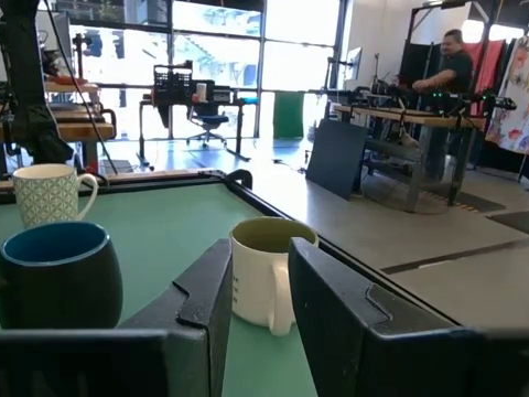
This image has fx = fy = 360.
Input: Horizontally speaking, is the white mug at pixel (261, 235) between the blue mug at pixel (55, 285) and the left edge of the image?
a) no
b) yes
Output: a
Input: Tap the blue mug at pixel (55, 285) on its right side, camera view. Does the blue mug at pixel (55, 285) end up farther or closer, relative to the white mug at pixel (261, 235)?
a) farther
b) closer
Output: a
